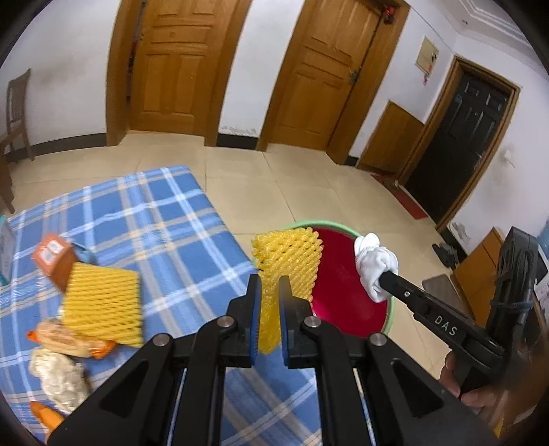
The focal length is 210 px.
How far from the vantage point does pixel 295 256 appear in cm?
12.9

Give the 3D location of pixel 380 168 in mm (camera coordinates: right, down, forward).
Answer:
(1326, -719, 2279)

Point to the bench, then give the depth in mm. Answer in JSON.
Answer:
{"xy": [144, 213], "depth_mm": 259}

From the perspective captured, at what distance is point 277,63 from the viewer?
1.237 metres

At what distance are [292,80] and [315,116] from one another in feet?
1.551

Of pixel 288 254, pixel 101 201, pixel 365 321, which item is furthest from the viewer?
pixel 365 321

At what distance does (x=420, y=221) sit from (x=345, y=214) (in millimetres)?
1107

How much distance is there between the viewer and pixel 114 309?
137 millimetres

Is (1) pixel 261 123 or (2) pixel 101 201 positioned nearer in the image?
(2) pixel 101 201

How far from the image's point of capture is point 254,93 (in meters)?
1.397

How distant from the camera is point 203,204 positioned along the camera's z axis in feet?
0.997

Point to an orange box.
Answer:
(53,256)

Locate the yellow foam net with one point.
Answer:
(288,264)

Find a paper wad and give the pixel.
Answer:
(58, 381)

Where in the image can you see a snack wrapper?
[69, 338]

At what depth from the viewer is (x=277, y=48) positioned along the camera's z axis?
114.1 cm

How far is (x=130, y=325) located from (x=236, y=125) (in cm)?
170.2

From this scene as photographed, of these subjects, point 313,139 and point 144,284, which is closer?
point 144,284

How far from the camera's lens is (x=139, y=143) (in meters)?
1.414

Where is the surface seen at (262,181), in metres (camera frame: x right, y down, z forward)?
(-0.066, -0.315, 1.447)

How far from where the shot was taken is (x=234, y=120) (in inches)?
60.17

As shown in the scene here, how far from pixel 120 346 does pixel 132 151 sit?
1.666 metres
